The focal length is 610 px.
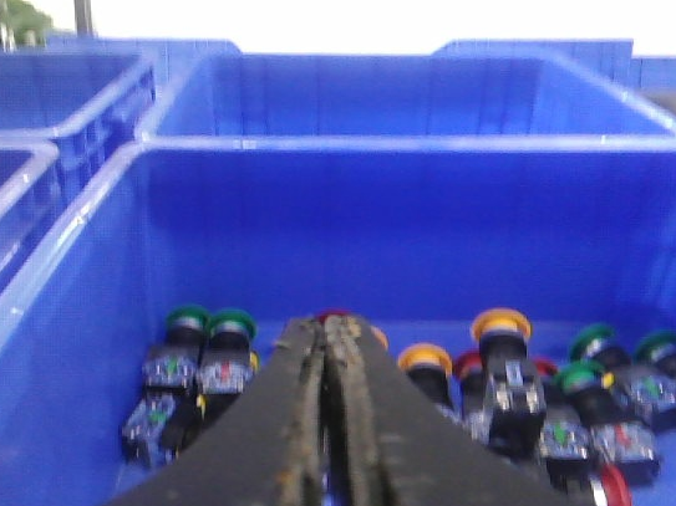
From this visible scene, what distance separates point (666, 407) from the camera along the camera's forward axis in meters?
0.397

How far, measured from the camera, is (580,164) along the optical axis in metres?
0.436

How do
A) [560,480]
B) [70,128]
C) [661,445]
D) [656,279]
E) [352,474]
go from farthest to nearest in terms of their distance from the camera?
[656,279] → [70,128] → [661,445] → [560,480] → [352,474]

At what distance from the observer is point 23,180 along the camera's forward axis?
14.37 inches

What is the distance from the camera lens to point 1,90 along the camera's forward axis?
0.678m

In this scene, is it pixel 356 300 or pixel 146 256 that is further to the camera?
pixel 356 300

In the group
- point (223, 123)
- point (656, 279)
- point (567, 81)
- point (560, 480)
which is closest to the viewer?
point (560, 480)

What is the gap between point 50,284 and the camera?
275 mm

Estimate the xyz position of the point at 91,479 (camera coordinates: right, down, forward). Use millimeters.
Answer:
(-127, 117, 323)

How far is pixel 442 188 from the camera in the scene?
1.438ft

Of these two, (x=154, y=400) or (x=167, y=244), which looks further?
(x=167, y=244)

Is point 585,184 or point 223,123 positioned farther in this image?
point 223,123

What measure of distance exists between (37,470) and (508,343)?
0.898 feet

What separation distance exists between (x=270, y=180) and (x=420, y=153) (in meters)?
0.106

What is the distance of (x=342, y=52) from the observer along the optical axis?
69.4 centimetres

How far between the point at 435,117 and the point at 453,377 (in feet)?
1.287

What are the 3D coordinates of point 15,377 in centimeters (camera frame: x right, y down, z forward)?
(-12.7, 4.9, 24.3)

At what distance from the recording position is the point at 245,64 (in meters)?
0.685

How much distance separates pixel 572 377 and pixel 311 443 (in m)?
0.379

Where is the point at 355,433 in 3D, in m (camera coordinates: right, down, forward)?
(0.002, 0.023, 0.080)

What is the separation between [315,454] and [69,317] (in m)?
0.257

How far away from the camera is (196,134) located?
1.971 ft

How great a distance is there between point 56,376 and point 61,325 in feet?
0.075
